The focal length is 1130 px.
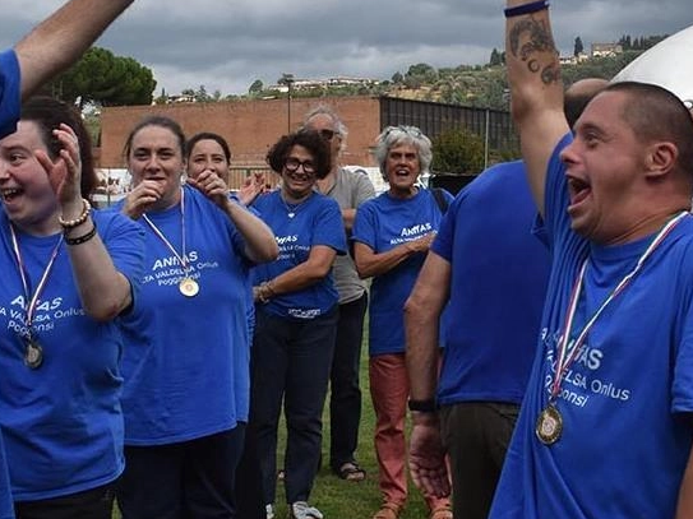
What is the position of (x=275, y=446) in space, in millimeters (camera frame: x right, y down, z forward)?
(-429, 1126, 6778)

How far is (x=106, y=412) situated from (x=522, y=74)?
1.82m

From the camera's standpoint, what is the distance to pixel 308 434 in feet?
22.8

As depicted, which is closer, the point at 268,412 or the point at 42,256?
the point at 42,256

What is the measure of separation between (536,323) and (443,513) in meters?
3.03

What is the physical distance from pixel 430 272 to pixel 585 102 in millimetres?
894

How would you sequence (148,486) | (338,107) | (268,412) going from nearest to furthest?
1. (148,486)
2. (268,412)
3. (338,107)

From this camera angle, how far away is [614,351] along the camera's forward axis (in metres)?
2.61

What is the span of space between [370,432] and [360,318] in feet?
6.52

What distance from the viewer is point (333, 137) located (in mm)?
8181

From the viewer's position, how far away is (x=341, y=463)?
8123 mm

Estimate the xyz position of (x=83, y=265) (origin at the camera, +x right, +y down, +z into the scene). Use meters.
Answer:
(-0.86, 0.02, 3.67)

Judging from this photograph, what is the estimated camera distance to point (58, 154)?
151 inches

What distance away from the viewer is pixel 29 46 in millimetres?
2761

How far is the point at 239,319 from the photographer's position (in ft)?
16.9

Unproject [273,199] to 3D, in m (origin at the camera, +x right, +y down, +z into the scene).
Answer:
(-0.46, -0.38, 7.13)

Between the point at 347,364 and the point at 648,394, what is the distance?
5369 millimetres

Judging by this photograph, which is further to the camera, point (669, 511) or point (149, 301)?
point (149, 301)

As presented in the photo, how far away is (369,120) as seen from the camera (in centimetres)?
7309

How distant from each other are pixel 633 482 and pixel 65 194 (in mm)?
2006

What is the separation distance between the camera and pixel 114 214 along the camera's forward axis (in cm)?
430

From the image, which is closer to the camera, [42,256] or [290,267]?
[42,256]

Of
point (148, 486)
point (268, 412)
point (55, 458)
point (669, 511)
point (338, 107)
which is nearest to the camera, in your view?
point (669, 511)
